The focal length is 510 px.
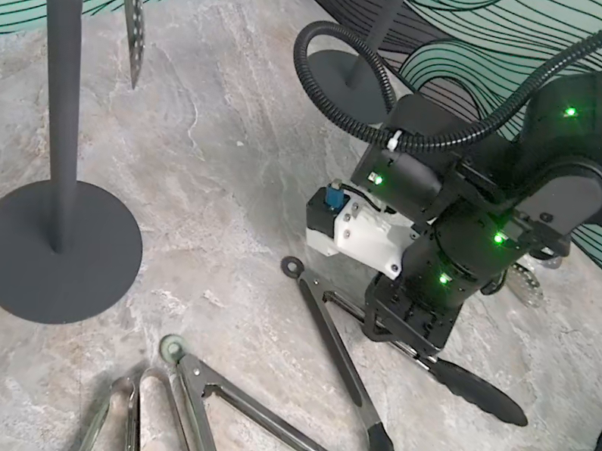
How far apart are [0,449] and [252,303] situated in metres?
0.23

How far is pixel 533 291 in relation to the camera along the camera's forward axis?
608 millimetres

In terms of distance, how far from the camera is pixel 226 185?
0.55m

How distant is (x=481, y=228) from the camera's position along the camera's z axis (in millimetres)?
344

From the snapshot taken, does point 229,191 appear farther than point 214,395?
Yes

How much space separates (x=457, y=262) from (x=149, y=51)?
17.77 inches

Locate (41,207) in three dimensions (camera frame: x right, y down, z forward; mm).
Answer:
(-243, -16, 450)

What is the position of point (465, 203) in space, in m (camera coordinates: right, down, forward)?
(0.105, -0.014, 0.345)

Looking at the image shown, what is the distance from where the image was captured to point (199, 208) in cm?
52.0

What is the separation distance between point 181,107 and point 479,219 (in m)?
0.38

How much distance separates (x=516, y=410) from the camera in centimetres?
50.7

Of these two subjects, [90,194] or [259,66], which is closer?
[90,194]

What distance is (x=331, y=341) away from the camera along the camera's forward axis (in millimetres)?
485

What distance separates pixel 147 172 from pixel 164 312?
0.498 feet

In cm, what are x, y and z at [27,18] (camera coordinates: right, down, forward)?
(-33.6, -23.7, 57.9)

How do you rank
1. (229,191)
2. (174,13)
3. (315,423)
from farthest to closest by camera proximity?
(174,13)
(229,191)
(315,423)

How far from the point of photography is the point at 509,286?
62.1 centimetres

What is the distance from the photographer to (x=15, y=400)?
14.35 inches

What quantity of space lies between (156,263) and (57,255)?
0.288 ft

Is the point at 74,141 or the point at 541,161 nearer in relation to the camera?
the point at 541,161

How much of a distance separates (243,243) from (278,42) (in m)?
0.34

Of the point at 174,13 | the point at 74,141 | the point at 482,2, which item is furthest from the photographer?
the point at 482,2

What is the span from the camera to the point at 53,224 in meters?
0.41
